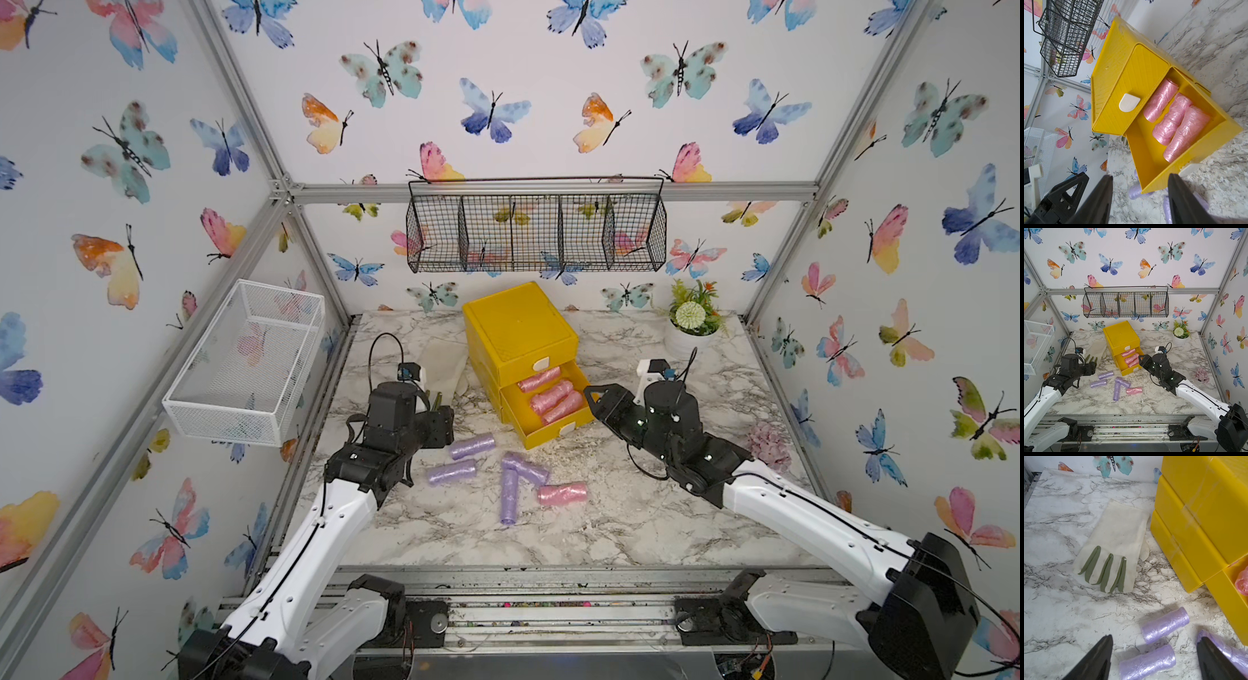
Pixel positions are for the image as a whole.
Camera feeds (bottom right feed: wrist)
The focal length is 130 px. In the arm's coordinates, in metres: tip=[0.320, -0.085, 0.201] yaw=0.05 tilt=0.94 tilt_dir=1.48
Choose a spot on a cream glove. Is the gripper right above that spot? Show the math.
Cream glove: at (1116, 541)
Spot straight below the gripper: (1137, 638)
Error right in the image ≈ -0.069 m
Error up in the image ≈ 0.217 m
Image right, in the arm's axes = (cos(yaw), sin(yaw)) = (cos(0.05), sin(0.05)) = (0.999, 0.050)
Image up, in the arm's axes = (-sin(yaw), cos(yaw)) = (-0.050, 0.999)
Move = error right * image right + error up * image up = -0.069 * (0.999, 0.050) + 0.217 * (-0.050, 0.999) = (-0.080, 0.213) m
Target = tip + move = (0.320, -0.085) + (-0.080, 0.213) = (0.240, 0.128) m
Length of the move = sqrt((-0.080)^2 + 0.213^2) = 0.228 m
Lined up (within 0.02 m)? 0.228 >= 0.02, so no
